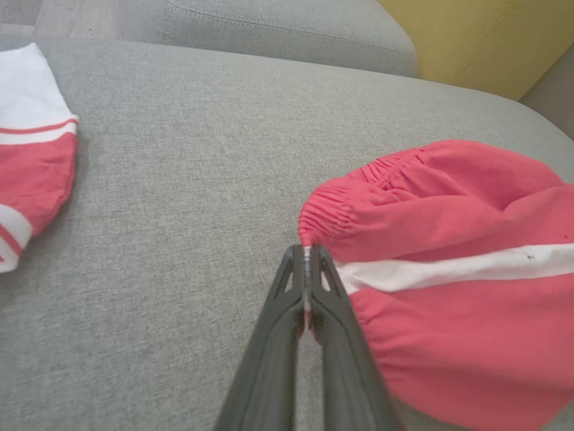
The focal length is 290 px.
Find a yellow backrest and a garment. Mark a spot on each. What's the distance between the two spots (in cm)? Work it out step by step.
Yellow backrest: pixel (489, 42), depth ≈ 58.8 cm
Garment: pixel (492, 265), depth ≈ 14.8 cm
Gap in the image plane ≈ 49.5 cm
Depth gap = 58.8 - 14.8 = 44.0 cm
Distance = √(gap in the image plane² + depth gap²) = √(49.5² + 44.0²) = 66.2 cm
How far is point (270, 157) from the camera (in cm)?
20.0
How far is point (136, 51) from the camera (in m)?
0.242
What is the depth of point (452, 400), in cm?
12.2
